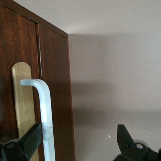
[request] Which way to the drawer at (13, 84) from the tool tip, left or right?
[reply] Left, I think.
